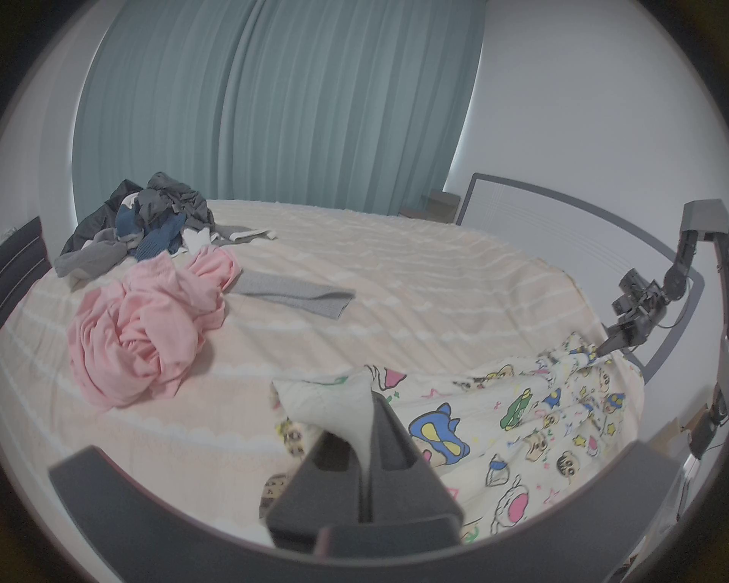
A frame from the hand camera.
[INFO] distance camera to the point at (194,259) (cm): 26.3
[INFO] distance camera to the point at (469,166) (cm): 124.7
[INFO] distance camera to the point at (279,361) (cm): 20.9
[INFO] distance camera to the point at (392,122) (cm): 110.2
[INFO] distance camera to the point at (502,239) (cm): 101.6
